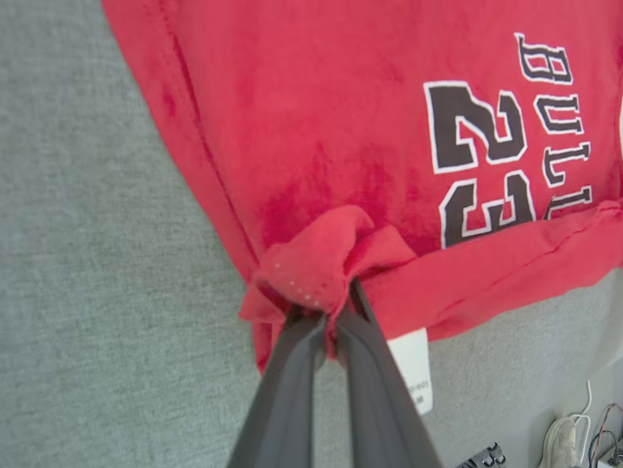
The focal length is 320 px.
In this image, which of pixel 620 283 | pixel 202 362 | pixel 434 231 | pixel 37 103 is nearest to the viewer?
pixel 37 103

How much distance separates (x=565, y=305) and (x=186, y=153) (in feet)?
0.842

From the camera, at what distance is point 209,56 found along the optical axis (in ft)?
0.340

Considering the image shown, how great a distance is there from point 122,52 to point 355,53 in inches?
3.33

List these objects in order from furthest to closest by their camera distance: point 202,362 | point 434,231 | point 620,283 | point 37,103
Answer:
point 620,283, point 434,231, point 202,362, point 37,103

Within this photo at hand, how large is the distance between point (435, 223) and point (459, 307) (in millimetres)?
40

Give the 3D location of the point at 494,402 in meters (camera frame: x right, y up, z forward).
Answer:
(0.114, -0.105, 0.196)

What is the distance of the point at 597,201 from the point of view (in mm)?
215

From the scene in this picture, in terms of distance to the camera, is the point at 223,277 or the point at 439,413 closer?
the point at 223,277

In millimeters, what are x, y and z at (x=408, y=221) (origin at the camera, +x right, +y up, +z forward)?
(44, 6, 144)

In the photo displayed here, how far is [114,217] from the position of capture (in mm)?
102

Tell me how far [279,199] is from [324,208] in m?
0.019

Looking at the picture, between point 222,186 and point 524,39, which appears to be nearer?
point 222,186

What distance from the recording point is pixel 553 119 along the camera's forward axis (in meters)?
0.189

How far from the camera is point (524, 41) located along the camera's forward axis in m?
0.176

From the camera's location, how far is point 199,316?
11.3 cm

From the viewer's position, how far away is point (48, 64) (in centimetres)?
9.3

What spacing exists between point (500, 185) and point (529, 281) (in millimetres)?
52

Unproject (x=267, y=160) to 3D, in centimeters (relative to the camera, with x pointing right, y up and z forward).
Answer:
(-1.6, 2.7, 11.6)

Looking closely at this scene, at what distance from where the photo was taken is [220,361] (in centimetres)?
11.7

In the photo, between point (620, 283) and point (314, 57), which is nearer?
point (314, 57)

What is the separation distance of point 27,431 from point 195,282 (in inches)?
2.55

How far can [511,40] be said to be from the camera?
0.171 meters
